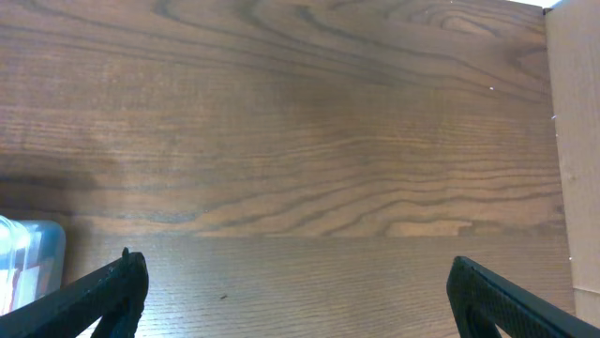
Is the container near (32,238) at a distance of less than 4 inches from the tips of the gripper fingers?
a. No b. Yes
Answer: a. No
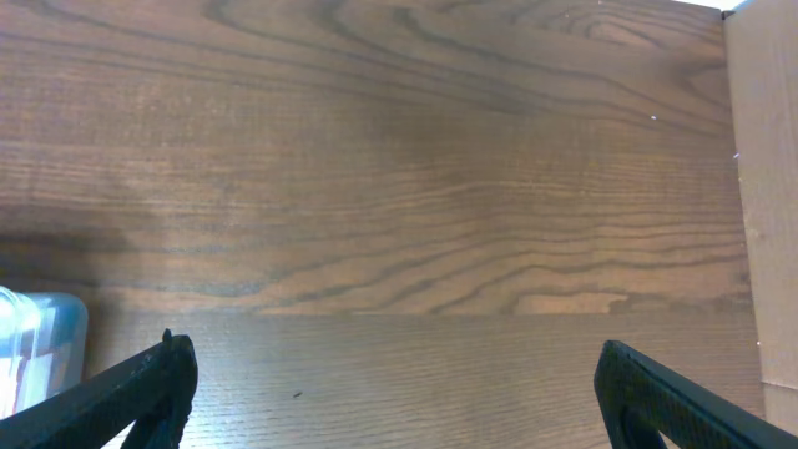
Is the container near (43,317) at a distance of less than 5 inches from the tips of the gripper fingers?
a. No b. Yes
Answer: a. No
